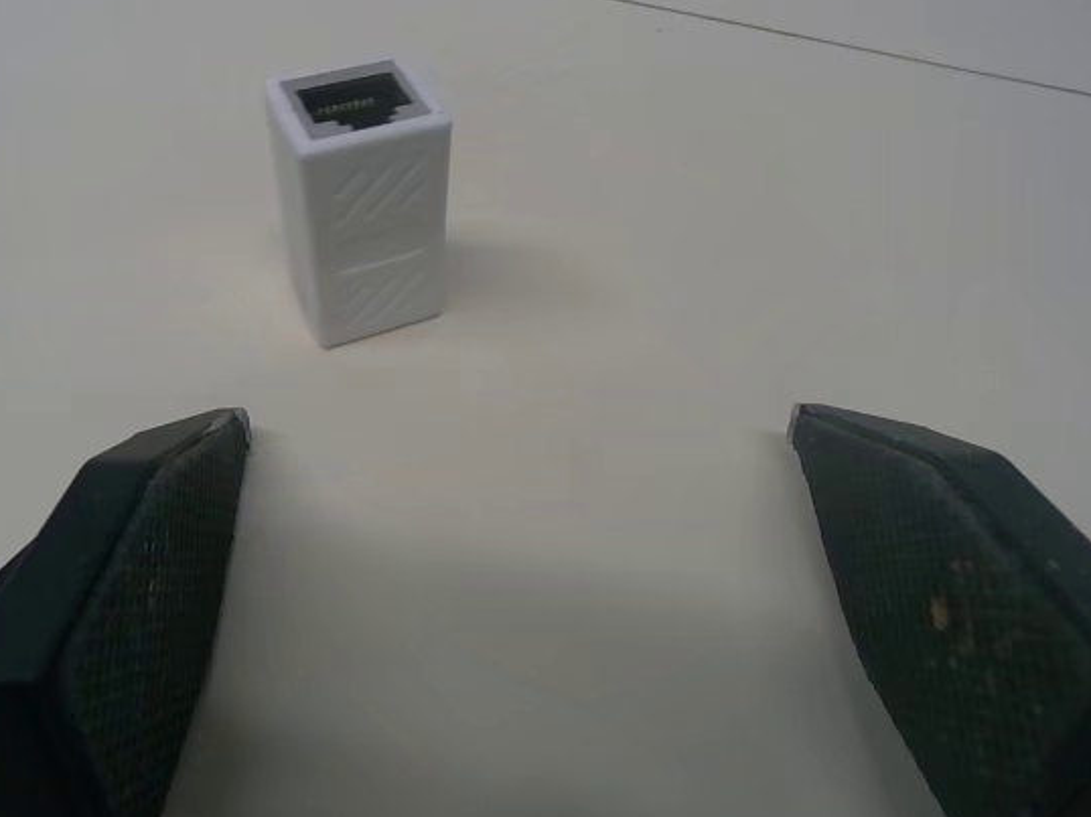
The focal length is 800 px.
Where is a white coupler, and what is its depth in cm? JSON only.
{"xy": [357, 203], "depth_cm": 9.8}
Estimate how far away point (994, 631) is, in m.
0.063
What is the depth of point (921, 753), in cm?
7.1
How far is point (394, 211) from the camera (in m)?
0.101
